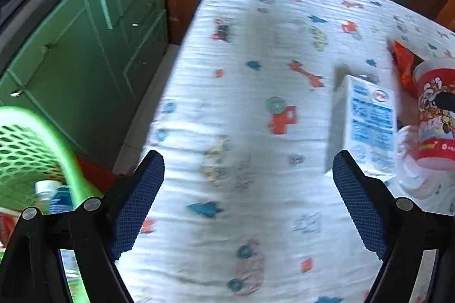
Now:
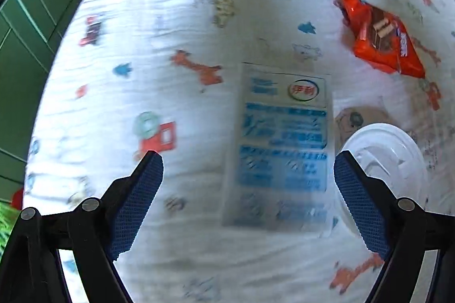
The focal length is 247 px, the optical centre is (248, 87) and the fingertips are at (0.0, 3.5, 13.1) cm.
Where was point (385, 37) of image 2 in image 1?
[421, 75]
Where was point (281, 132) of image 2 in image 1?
[370, 116]
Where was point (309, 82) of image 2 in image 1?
[383, 92]
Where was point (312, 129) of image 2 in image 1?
[385, 117]
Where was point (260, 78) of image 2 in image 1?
[357, 85]
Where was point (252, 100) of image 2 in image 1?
[355, 96]
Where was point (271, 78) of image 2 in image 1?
[363, 86]
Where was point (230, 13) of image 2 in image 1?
[324, 42]
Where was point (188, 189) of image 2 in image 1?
[305, 150]
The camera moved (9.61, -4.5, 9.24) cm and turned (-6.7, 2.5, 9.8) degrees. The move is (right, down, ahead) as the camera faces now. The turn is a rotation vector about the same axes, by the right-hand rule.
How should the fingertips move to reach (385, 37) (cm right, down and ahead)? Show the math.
In image 1: (421, 75)
Lens distortion: too large to triangulate
Depth ≈ 20.7 cm
Right of the camera ≈ 13.1 cm
Down from the camera ≈ -4.8 cm
Offset = (right, down, depth) - fingertips = (13.1, -4.8, 20.7) - (0.0, 3.5, 13.1) = (13.1, -8.3, 7.6) cm
Would closing now pinch that exact spot? no
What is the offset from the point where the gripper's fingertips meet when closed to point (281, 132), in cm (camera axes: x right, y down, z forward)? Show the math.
In image 1: (370, 116)
Lens distortion: too large to triangulate
Depth ≈ 14.3 cm
Right of the camera = (x - centre x) × depth / focal length = (281 - 248) × 14.3 / 247 = 1.9 cm
Down from the camera = (y - centre y) × depth / focal length = (132 - 87) × 14.3 / 247 = 2.6 cm
Offset = (right, down, depth) - fingertips = (1.9, 2.6, 14.3) - (0.0, 3.5, 13.1) = (1.9, -0.9, 1.2) cm
Would closing now pinch that exact spot? maybe
